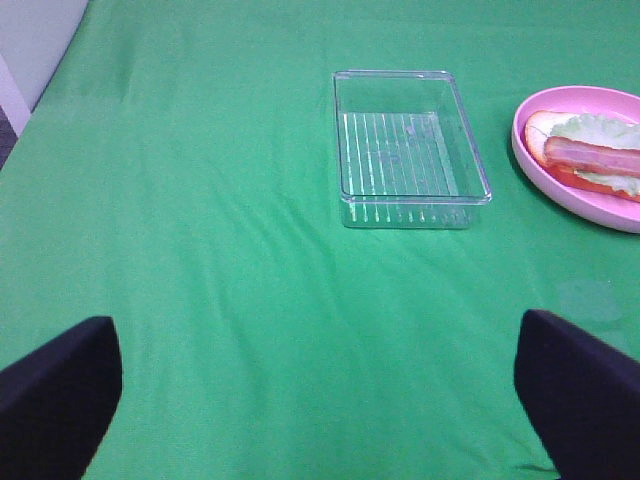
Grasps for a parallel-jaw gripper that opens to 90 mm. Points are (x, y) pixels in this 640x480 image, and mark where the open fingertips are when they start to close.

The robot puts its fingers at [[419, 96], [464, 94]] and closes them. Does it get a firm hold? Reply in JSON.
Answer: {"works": false, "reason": "finger_hits_object"}

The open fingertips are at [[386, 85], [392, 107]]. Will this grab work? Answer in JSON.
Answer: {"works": true}

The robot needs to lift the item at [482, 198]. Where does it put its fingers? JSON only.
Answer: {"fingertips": [[438, 149], [479, 145]]}

